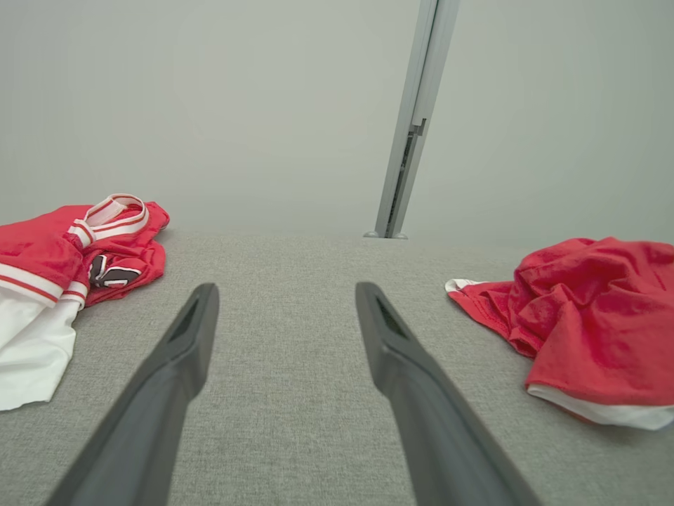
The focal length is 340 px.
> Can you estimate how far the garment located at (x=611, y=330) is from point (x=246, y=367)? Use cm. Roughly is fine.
About 26 centimetres.
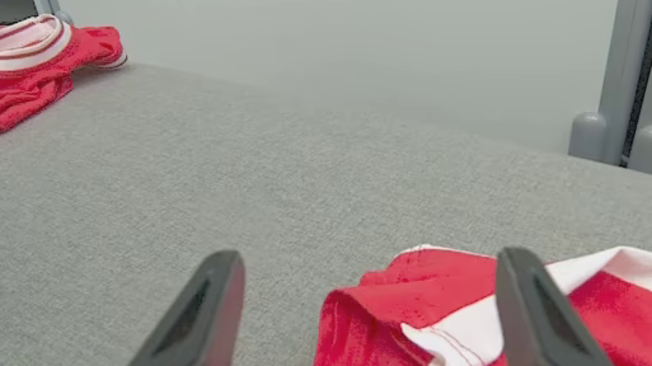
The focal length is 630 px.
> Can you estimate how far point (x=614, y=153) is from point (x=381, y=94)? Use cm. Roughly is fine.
About 32 centimetres.
